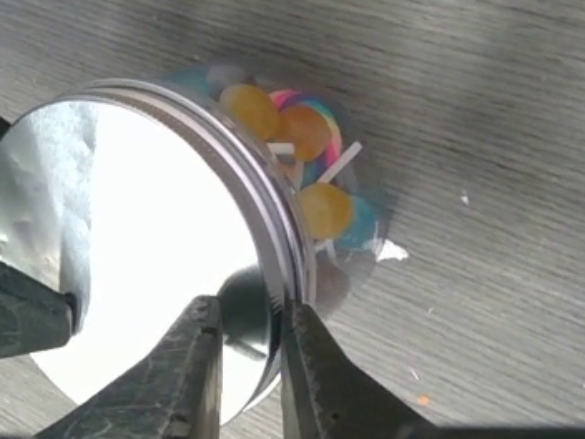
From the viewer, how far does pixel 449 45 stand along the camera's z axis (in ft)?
0.578

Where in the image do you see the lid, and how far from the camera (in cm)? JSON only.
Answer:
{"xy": [102, 203], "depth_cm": 15.5}

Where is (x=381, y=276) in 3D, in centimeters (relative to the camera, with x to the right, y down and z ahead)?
(2.5, 1.6, 20.5)

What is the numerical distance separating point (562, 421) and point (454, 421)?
30mm

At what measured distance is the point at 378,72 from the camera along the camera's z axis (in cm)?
18.7

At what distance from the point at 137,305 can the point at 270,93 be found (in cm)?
6.2

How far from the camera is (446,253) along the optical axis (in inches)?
7.62

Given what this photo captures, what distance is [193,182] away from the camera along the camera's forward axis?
0.145 m

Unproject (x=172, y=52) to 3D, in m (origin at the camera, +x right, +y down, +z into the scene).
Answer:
(-0.036, -0.050, 0.215)

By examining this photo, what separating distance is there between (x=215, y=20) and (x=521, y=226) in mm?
101

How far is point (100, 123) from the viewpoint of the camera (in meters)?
0.149

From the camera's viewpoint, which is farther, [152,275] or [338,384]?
[152,275]

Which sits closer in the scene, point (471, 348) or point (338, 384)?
point (338, 384)

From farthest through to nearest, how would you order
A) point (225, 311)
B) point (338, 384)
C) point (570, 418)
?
point (570, 418)
point (225, 311)
point (338, 384)

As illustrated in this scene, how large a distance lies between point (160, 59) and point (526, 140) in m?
0.110

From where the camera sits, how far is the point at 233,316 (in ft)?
0.488

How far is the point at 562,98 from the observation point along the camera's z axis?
0.550 feet

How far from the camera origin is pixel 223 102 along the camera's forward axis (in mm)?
168
